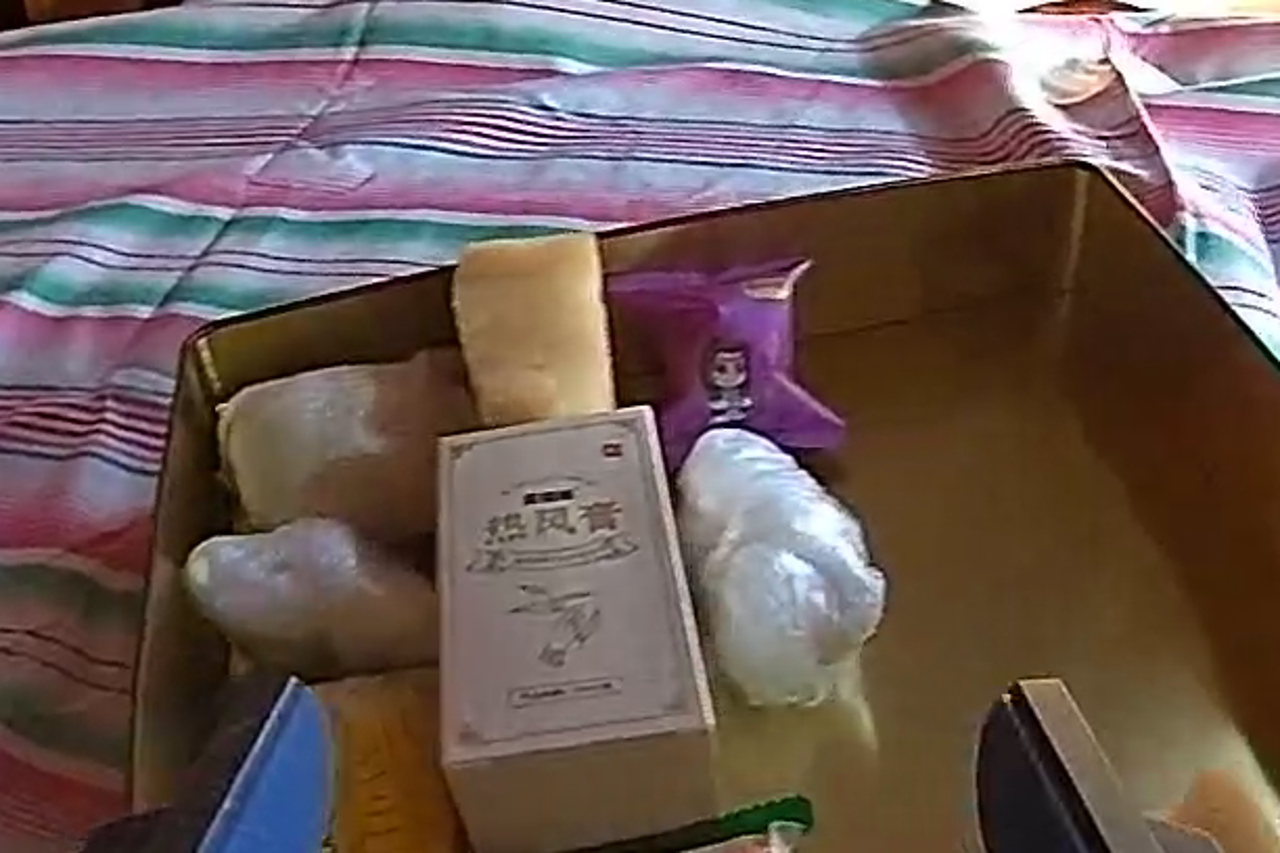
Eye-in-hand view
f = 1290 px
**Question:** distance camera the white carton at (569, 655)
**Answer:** 24.9 centimetres.

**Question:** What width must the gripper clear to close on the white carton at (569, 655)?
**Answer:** 5.1 centimetres.

